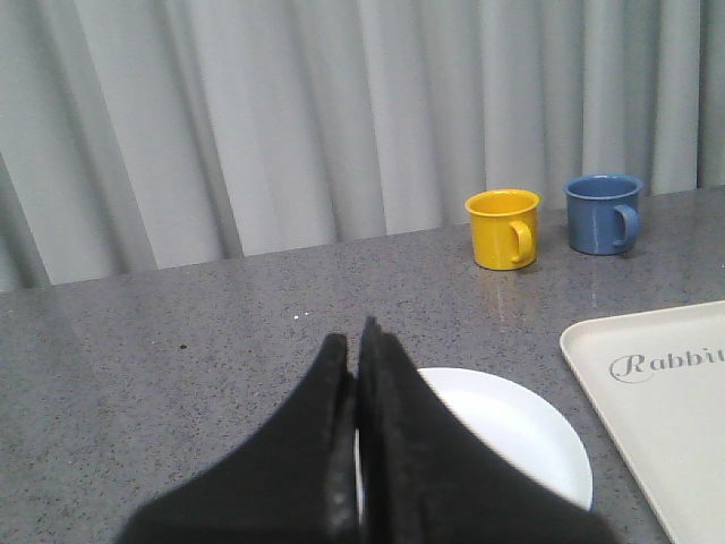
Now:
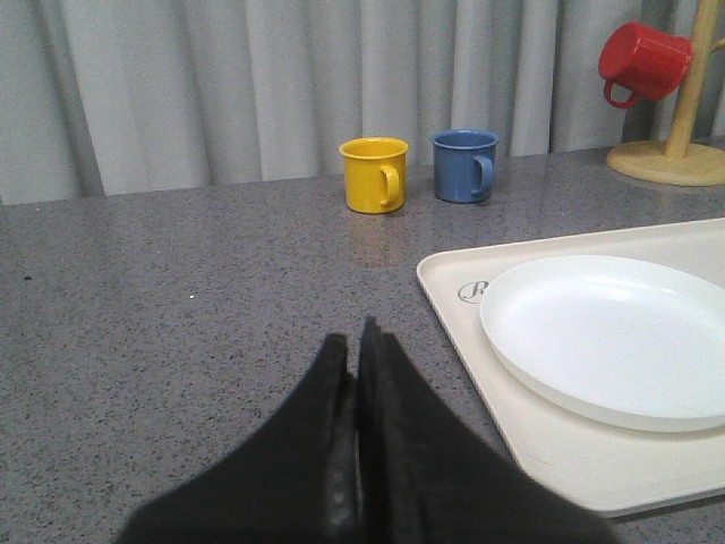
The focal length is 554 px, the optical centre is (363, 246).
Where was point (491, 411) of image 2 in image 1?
[664, 527]
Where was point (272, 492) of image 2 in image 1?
on the gripper
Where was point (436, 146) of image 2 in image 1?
[570, 196]
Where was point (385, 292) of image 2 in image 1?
[526, 367]
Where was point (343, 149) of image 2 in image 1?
[469, 204]
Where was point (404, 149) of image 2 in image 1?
[535, 202]
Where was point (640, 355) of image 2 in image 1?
out of view
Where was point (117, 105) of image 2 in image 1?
[253, 175]
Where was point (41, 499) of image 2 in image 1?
out of view
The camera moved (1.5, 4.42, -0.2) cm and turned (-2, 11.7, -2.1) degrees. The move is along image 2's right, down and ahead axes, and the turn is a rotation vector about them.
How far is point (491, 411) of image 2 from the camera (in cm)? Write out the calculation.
In image 1: (664, 527)
Lens distortion: small
Without the rotation = (664, 527) rotated by (2, -11.7, 2.1) degrees = (518, 490)
Disparity in y = 490 - 411 = 79 px
Pixels from centre = 490 - 246 = 244 px
Depth = (focal length * move down - pixels from centre * move ahead) / disparity = (554 * 4.42 - 244 * (-0.2)) / 79 = (2448.68 - (-48.8)) / 79 = 2497.48 / 79 = 31.6 cm
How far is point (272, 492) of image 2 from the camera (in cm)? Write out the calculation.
In image 1: it moves with the camera, so can't triangulate
Depth: about 6.2 cm
